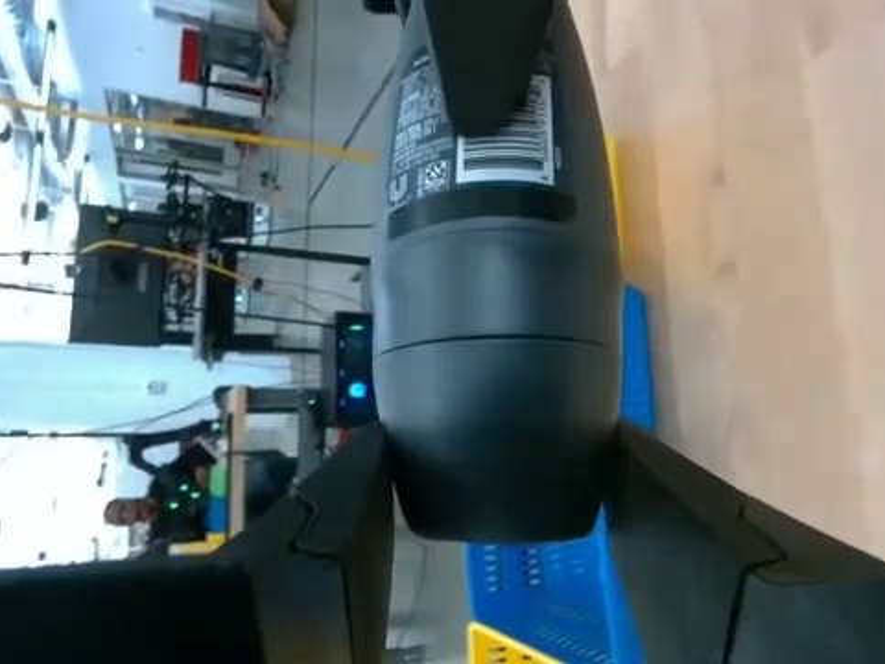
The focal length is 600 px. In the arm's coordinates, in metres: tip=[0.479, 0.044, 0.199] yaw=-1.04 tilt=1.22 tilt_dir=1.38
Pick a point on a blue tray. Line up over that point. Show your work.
Blue tray: at (544, 587)
Going straight down, the gripper lands: right of the picture
Gap right in the picture ≈ -0.289 m
Gap up in the picture ≈ -0.050 m
Picture right, in the arm's axes = (cos(yaw), sin(yaw)) = (cos(-1.04), sin(-1.04)) = (0.506, -0.862)
Picture up, in the arm's axes = (-sin(yaw), cos(yaw)) = (0.862, 0.506)
Move = gap right · picture right + gap up · picture up = -0.289 · (0.506, -0.862) + (-0.050) · (0.862, 0.506) = (-0.189, 0.224) m
Goal = tip + move = (0.479, 0.044) + (-0.189, 0.224) = (0.290, 0.268) m
Length of the move = √((-0.189)² + 0.224²) = 0.293 m
Already lined up (within 0.02 m)? 0.293 ≥ 0.02, so no
